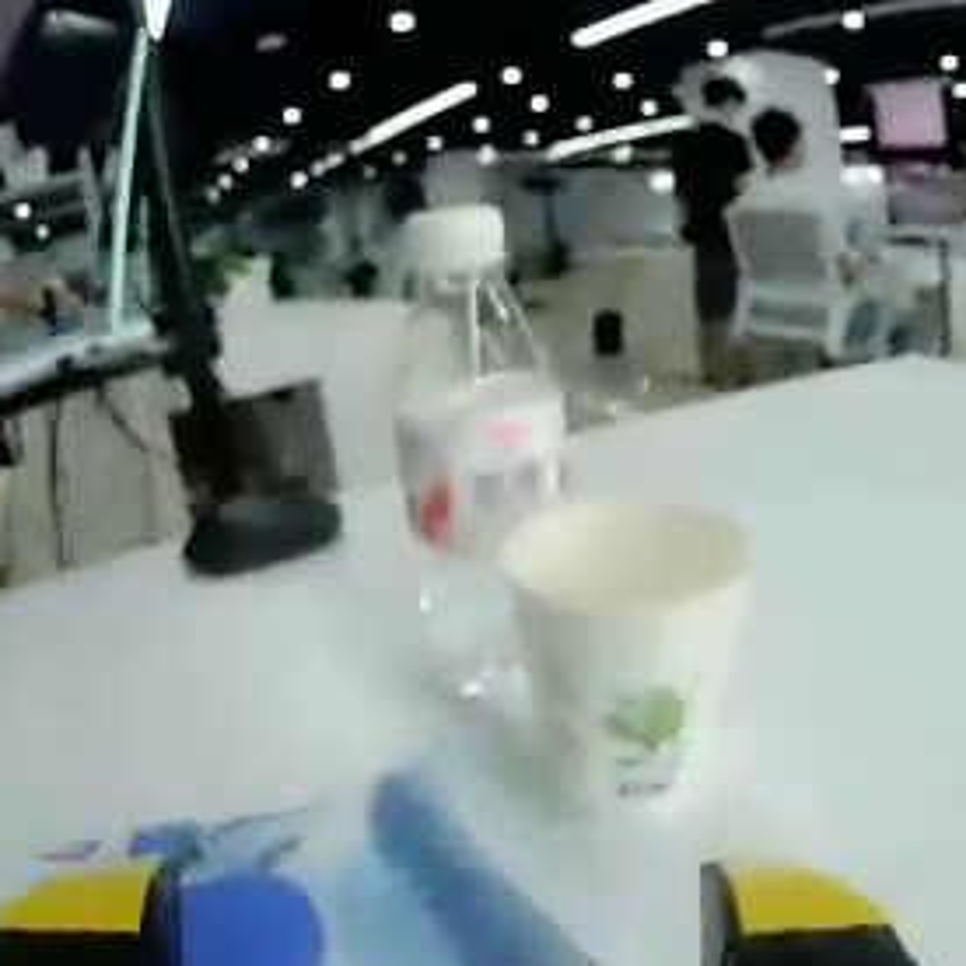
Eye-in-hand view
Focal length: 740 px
(1) Estimate the paper cup at column 642, row 558's real width, not how big it looks in the image. Measure in inches. Just the number.
Solution: 2
(2) What length does the paper cup at column 642, row 558 have in inches? Just the number.
Solution: 3
(3) Range to the paper cup at column 642, row 558 in inches? Just the number.
Solution: 8
